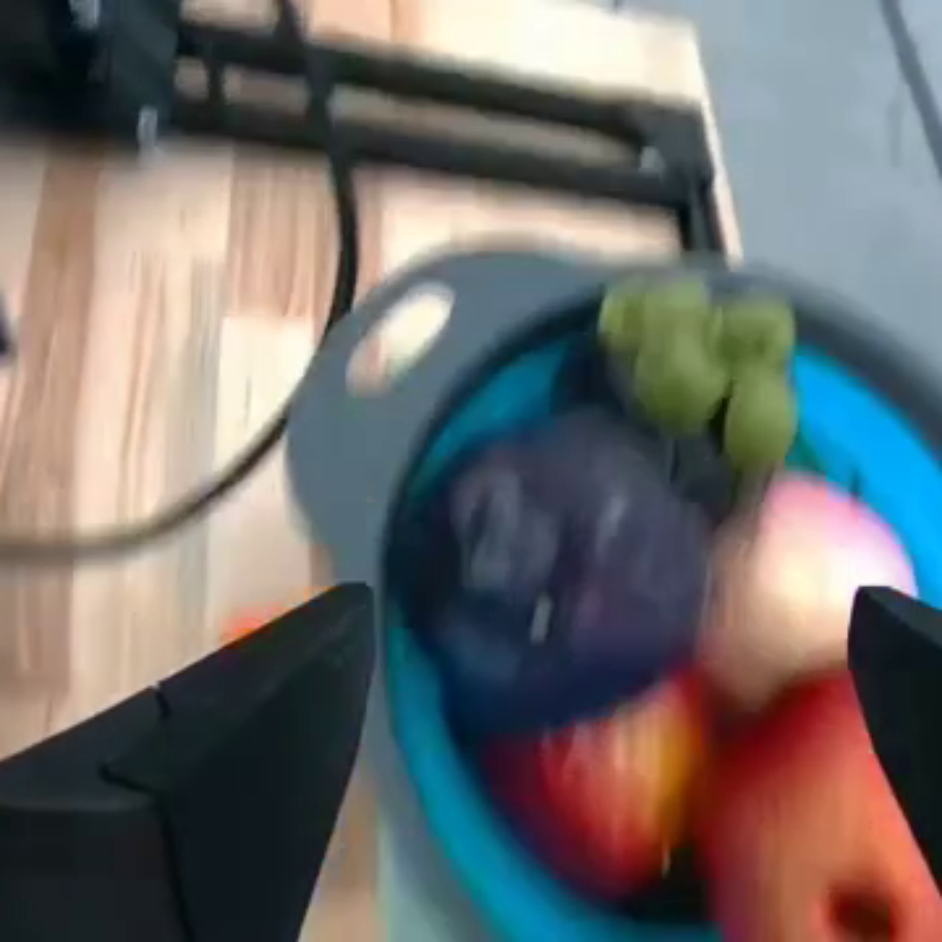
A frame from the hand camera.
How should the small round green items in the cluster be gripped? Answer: Gently, to avoid crushing them.
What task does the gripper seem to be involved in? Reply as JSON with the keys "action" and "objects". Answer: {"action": "picking or placing", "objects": "fruit in a bowl-like container"}
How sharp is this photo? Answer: The photo is quite blurry, as if the camera was moving.
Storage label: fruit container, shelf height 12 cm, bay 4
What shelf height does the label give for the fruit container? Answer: The label gives a shelf height of 12 cm.
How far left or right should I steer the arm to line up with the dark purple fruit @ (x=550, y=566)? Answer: 0.3 inches to the left
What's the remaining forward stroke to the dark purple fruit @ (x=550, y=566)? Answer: 2.3 inches
